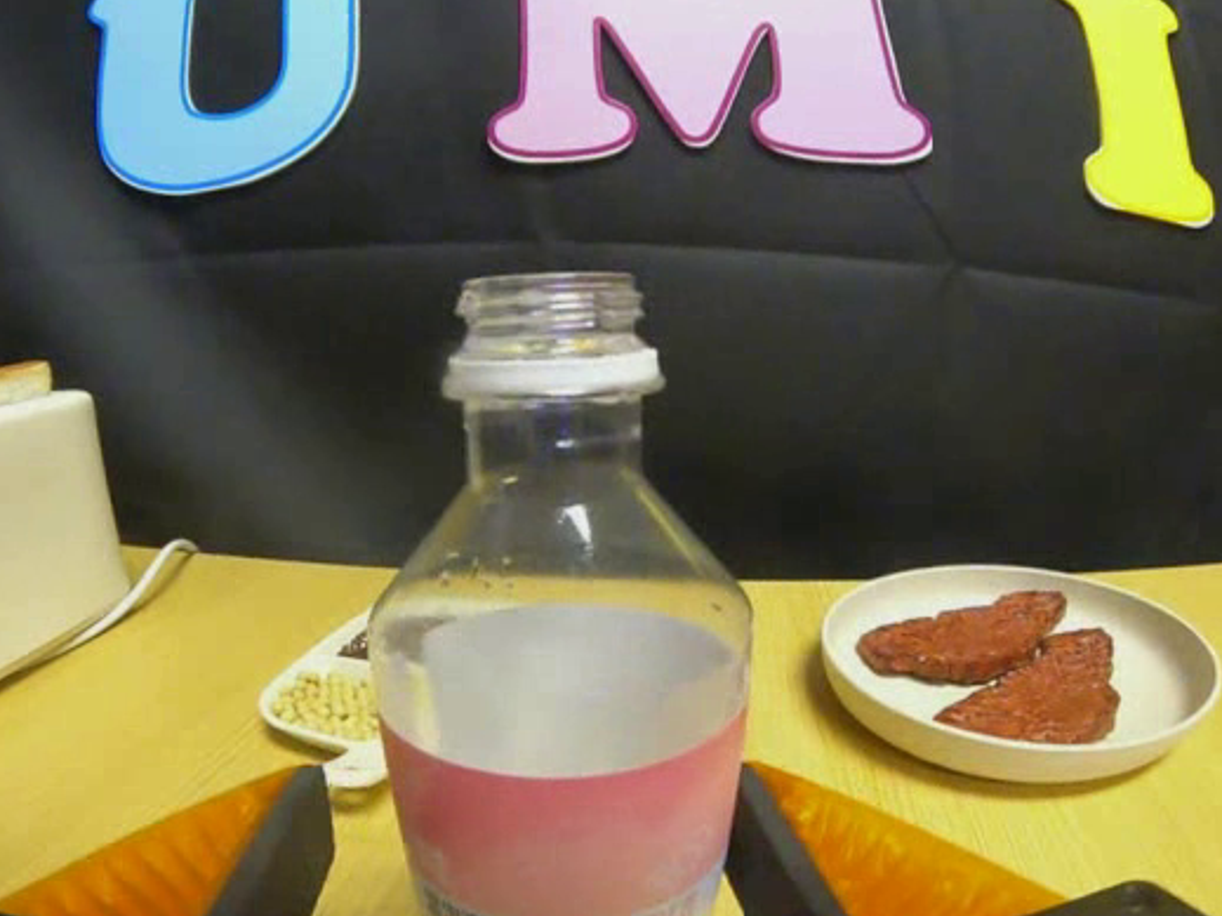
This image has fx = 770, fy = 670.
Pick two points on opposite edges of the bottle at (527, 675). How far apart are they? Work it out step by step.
True size: about 5.3 cm
Edge pixels: (375, 675), (747, 675)
Size in pixels = 747 - 375 = 372 px
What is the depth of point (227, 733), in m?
0.30
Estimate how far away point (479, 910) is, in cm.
10.6
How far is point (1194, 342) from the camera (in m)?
0.48
